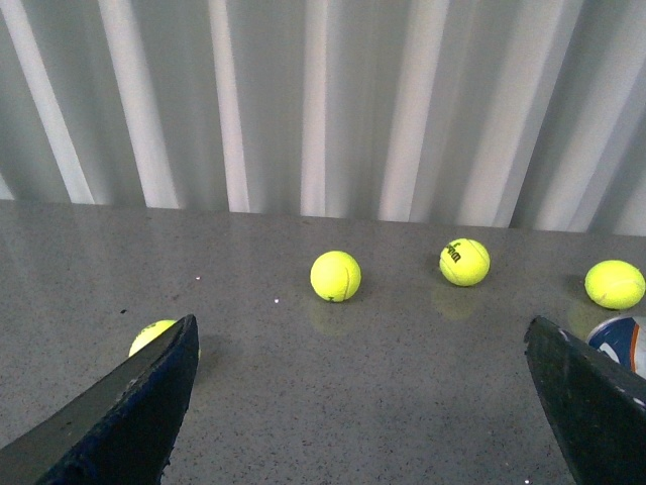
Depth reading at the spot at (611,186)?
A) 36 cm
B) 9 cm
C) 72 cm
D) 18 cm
C
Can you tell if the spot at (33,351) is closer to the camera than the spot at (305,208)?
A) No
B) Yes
B
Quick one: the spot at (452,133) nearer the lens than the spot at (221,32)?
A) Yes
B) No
B
